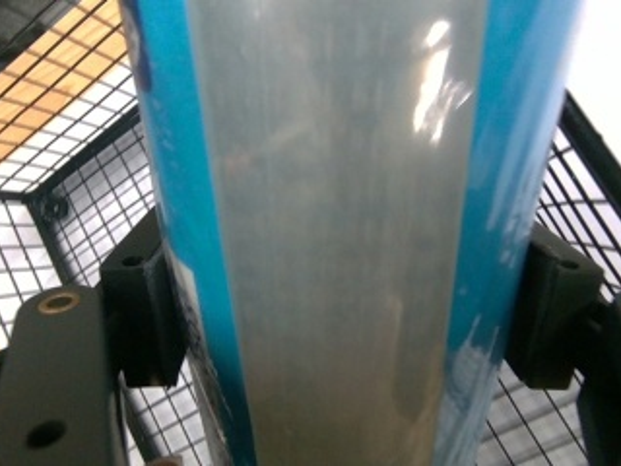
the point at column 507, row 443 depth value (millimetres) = 172
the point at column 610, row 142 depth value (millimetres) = 158
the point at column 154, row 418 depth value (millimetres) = 216
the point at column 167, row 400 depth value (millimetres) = 215
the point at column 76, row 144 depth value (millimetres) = 221
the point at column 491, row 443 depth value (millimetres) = 173
